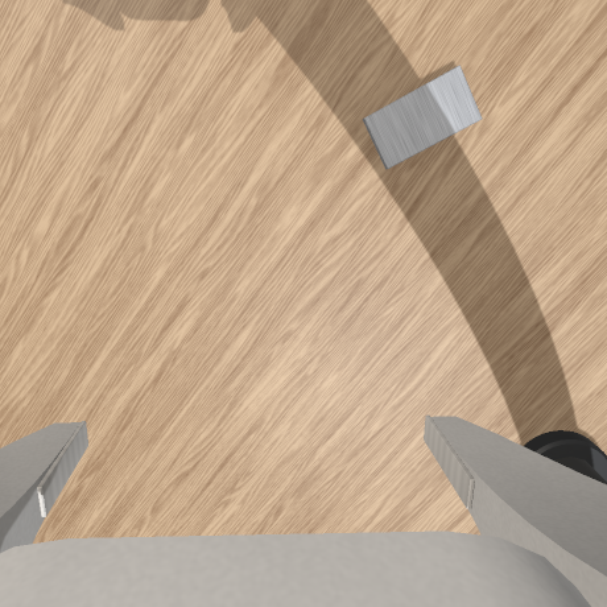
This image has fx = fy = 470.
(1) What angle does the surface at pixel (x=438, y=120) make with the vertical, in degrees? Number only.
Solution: 90
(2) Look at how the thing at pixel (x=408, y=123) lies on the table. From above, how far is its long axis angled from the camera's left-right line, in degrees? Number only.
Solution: 27
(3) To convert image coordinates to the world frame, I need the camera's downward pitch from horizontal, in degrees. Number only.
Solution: 75
